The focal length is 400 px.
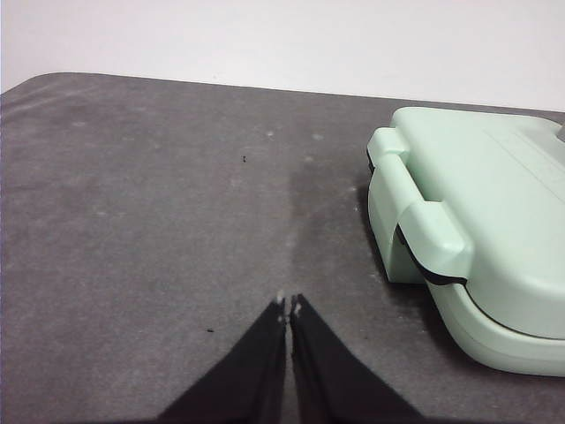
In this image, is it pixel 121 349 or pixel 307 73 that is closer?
pixel 121 349

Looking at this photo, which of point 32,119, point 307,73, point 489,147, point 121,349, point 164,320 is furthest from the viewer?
point 307,73

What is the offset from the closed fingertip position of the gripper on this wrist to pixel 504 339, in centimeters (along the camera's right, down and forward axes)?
(11.2, 3.7, 8.9)

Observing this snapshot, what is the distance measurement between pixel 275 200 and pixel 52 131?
0.954ft

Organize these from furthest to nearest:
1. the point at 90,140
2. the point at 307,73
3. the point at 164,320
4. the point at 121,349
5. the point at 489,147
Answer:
the point at 307,73 > the point at 90,140 > the point at 489,147 > the point at 164,320 > the point at 121,349

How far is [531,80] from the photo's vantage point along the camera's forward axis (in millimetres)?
702

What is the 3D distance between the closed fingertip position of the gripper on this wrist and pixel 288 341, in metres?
0.14

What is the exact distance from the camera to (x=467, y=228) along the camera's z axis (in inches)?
9.06

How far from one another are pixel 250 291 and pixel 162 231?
3.95 inches

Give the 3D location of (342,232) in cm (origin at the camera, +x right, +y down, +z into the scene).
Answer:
(4.8, 1.8, 35.6)

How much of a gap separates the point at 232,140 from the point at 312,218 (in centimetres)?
18.4

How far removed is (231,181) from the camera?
0.41 m

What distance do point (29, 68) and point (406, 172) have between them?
66.2cm

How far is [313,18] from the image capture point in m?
0.64

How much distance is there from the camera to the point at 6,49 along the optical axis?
644 millimetres

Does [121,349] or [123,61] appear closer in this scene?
[121,349]

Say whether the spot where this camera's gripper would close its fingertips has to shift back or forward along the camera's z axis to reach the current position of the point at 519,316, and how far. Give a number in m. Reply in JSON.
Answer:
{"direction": "forward", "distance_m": 0.079}

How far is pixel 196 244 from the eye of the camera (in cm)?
32.5

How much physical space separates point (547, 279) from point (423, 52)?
0.57 meters

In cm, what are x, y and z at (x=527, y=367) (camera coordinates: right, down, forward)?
(13.3, 8.7, 22.4)

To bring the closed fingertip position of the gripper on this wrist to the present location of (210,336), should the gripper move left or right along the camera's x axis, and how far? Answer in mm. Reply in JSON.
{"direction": "left", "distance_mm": 50}

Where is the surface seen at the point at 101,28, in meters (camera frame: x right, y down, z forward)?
(-0.295, -0.289, 0.634)

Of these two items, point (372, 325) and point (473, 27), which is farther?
point (473, 27)

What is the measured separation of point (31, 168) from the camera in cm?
40.1

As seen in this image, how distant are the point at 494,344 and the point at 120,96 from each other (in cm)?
57.8

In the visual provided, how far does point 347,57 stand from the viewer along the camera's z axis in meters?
0.67

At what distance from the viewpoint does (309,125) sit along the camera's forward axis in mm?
563
